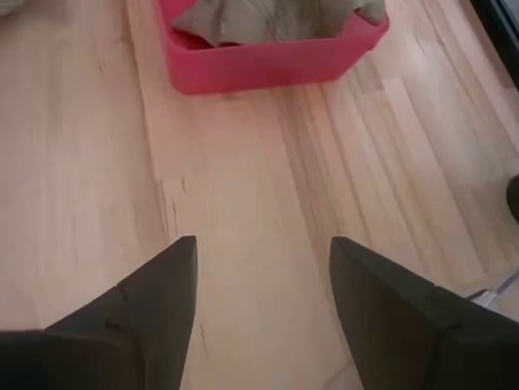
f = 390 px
The gap from the gripper tips to the tan hat at pixel x=260, y=6 is around 9.1 in.
